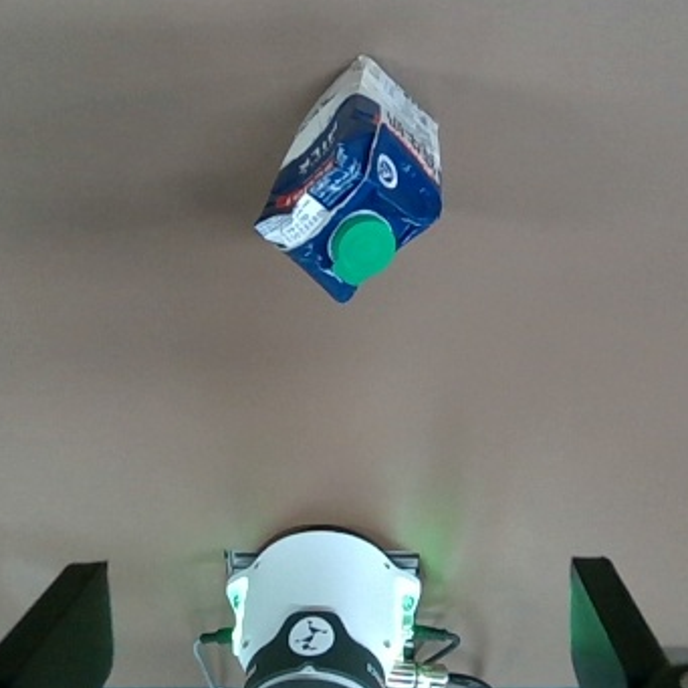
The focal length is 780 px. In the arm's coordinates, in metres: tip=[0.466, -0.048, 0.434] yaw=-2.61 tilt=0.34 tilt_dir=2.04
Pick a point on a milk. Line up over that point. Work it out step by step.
Milk: at (358, 184)
Where the gripper would land: (374, 192)
Gap right in the image ~ -0.008 m
Gap up in the image ~ 0.006 m
Image right, in the arm's axes = (cos(yaw), sin(yaw)) = (cos(-2.61), sin(-2.61)) = (-0.862, -0.507)
Image up, in the arm's axes = (-sin(yaw), cos(yaw)) = (0.507, -0.862)
Move = gap right * image right + gap up * image up = -0.008 * (-0.862, -0.507) + 0.006 * (0.507, -0.862) = (0.010, -0.001) m
Target = tip + move = (0.466, -0.048) + (0.010, -0.001) = (0.476, -0.049) m
Distance to move = sqrt(0.010**2 + (-0.001)**2) = 0.010 m
Lined up to begin with (within 0.02 m)? 0.010 < 0.02, so yes
